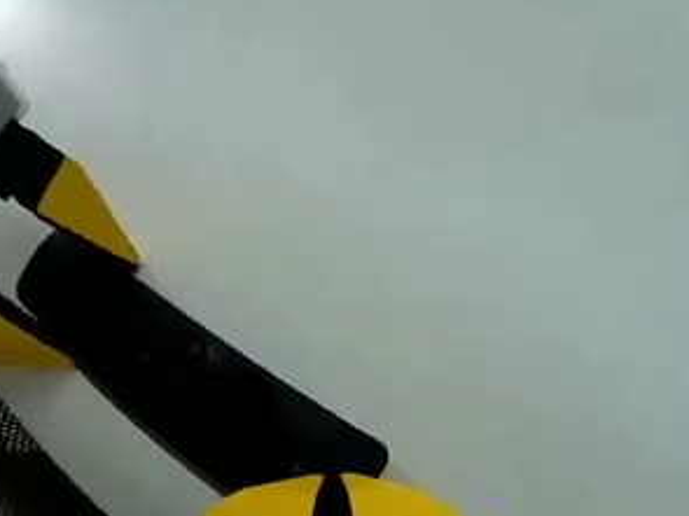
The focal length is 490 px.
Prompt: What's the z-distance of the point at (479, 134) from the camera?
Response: 6.8 in

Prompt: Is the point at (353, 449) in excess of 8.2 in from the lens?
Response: no

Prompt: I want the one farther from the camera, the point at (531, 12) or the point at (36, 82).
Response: the point at (36, 82)

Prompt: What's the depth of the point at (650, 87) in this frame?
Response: 6.7 in

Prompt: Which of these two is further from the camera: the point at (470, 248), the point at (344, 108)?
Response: the point at (344, 108)

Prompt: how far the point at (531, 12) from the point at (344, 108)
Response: 4.0 in

